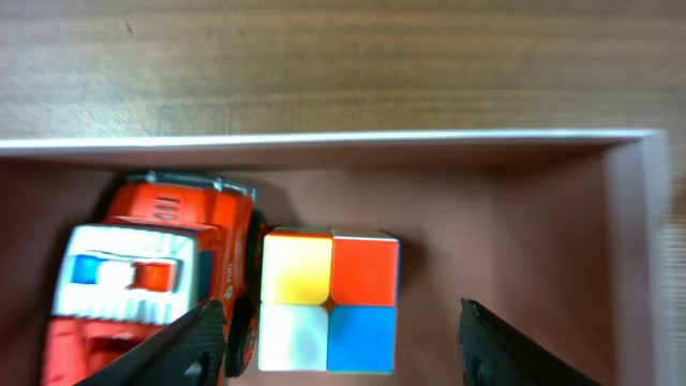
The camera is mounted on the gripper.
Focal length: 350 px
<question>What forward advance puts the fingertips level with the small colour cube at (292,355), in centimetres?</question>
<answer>1.0 cm in the pointing direction.</answer>
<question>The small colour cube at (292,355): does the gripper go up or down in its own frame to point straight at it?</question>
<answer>You'd move down.</answer>
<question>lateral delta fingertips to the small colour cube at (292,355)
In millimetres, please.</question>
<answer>Should be 16 mm to the left.</answer>
